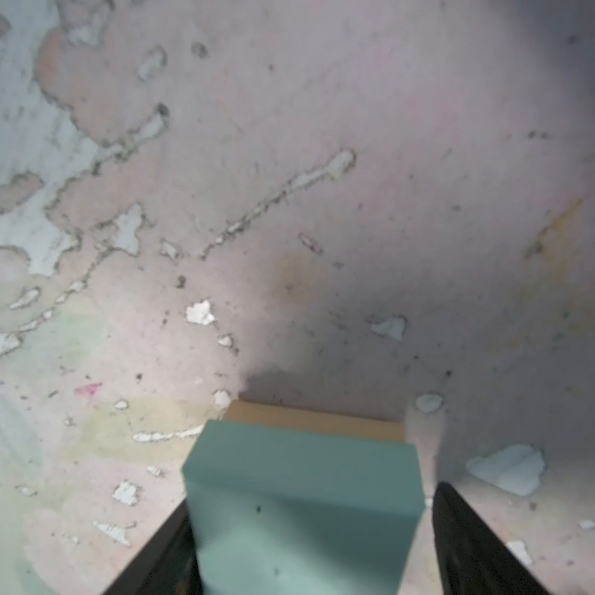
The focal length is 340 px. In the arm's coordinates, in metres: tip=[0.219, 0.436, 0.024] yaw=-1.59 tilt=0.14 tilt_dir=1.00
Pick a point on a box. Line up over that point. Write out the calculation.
Box: at (307, 464)
Where the gripper would land: (315, 499)
Gap right in the picture: about 0.000 m
Gap up in the picture: about 0.024 m
Picture right, in the arm's axes = (cos(yaw), sin(yaw)) = (cos(-1.59), sin(-1.59)) = (-0.019, -1.000)
Picture up, in the arm's axes = (-sin(yaw), cos(yaw)) = (1.000, -0.019)
Move = gap right * picture right + gap up * picture up = 0.000 * (-0.019, -1.000) + 0.024 * (1.000, -0.019) = (0.024, 0.000) m
New position = tip + move = (0.219, 0.436) + (0.024, 0.000) = (0.243, 0.436) m
Distance to move = sqrt(0.024^2 + 0.000^2) = 0.024 m
Lined up to begin with (within 0.02 m)? 0.024 >= 0.02, so no
